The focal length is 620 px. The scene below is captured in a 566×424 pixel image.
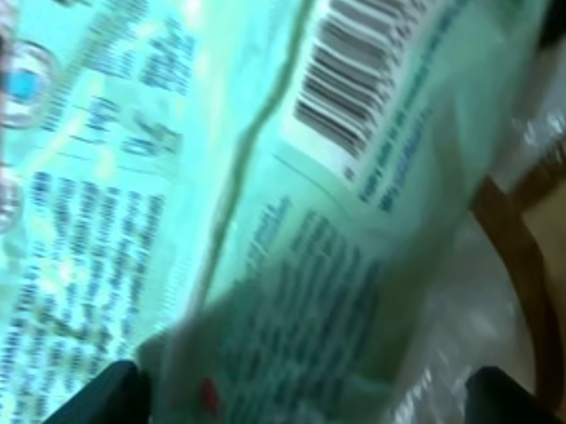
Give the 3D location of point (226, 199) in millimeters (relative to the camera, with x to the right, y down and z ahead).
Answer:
(-7, -2, 79)

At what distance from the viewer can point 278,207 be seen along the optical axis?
7.6 centimetres

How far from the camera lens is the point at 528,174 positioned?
0.257 ft

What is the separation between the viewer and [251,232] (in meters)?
0.079

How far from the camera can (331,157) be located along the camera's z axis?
0.238 ft

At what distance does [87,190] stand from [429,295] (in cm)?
4.9

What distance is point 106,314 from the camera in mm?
90

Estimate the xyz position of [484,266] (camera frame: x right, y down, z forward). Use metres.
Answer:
(0.027, 0.007, 0.081)

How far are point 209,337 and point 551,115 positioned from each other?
53mm

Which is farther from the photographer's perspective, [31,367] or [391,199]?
[31,367]

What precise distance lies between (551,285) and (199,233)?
49 mm

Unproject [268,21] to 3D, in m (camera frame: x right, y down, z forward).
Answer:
(-0.002, -0.023, 0.073)

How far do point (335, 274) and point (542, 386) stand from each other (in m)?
0.041

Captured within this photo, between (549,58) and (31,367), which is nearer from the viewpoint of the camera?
(549,58)

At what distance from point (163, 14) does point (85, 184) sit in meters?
0.026

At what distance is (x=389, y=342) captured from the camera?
0.080m

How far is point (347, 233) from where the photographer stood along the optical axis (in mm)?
74

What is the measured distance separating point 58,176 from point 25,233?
1.1 centimetres

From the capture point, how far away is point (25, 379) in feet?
0.320

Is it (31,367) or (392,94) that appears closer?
(392,94)

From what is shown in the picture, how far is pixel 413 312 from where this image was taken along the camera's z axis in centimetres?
8.0
